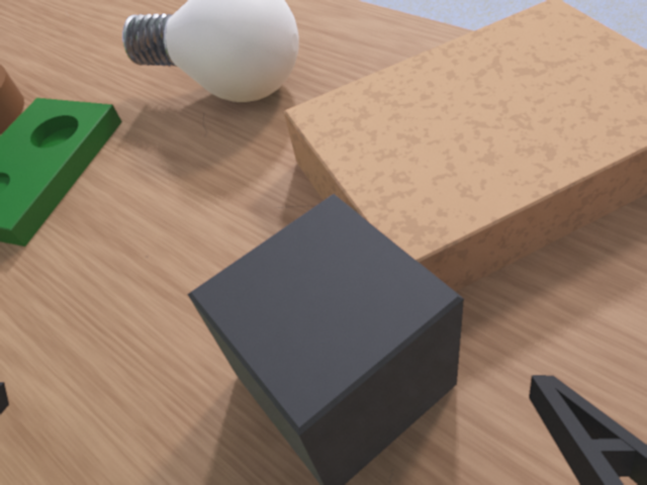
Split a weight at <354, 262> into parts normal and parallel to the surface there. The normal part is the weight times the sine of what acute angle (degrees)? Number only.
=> 90
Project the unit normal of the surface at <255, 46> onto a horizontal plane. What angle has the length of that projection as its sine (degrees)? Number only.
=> 69
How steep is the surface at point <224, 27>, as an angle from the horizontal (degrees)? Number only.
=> 46
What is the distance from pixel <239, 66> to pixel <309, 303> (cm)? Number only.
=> 15
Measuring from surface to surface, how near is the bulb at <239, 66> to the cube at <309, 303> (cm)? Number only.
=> 11
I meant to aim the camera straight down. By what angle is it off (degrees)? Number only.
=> 40
